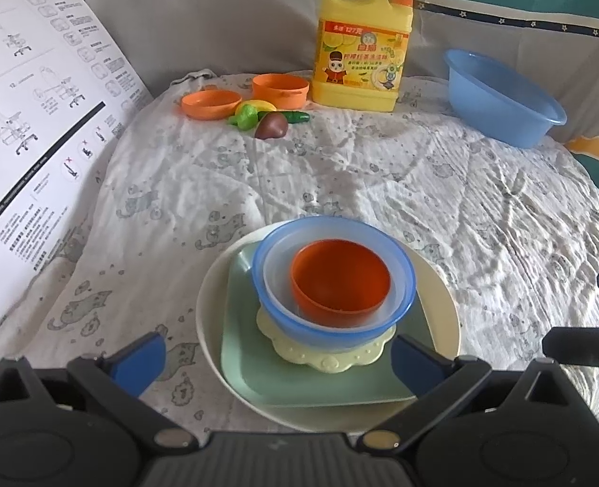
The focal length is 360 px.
In this picture, how far from the camera is the blue basin near column 501, row 97 (inches)?
Answer: 18.7 inches.
i need the depth for the yellow dish-soap jug near column 361, row 44
Measure in inches.
Answer: 19.1 inches.
please estimate depth for the square pale green plate near column 253, row 373
Measure in inches.
Answer: 8.3 inches.
How much distance separates the camera from the translucent blue bowl near column 287, row 320 (inches)?
Answer: 7.6 inches.
Give me the range from the camera to the round cream plate near column 446, row 306. Measure in inches.
Answer: 9.7 inches.
